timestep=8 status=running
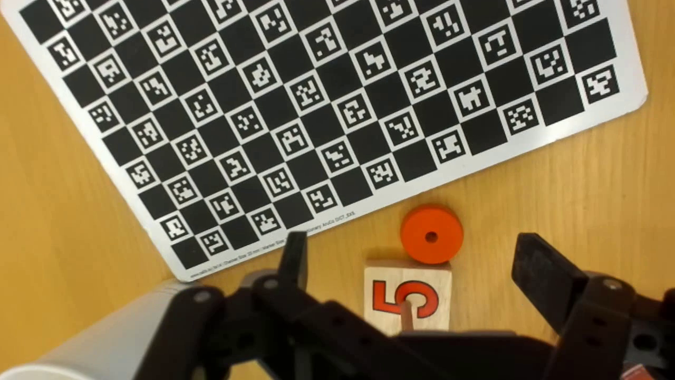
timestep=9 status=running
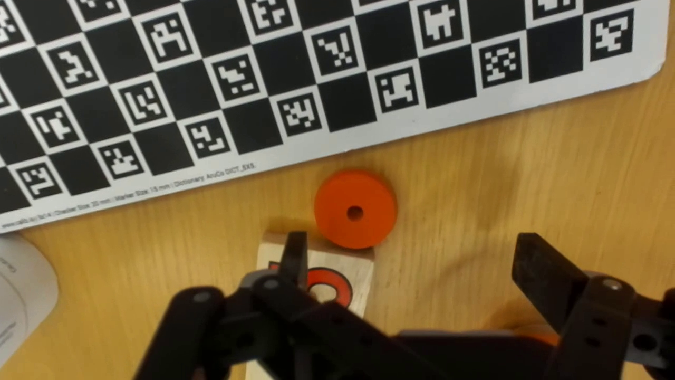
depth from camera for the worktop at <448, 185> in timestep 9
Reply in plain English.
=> Around 17.3 cm.
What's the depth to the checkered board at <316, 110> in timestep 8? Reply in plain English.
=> Roughly 21.8 cm.
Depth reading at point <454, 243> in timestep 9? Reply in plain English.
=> Close to 18.3 cm.
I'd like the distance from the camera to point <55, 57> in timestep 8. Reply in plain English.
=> Depth: 22.3 cm.
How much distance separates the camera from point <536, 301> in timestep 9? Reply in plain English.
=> Somewhere near 14.3 cm.
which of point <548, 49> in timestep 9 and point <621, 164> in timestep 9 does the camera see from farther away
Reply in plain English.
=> The more distant is point <621, 164> in timestep 9.
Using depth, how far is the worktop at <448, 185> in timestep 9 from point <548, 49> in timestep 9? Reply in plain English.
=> My estimate is 6.5 cm.
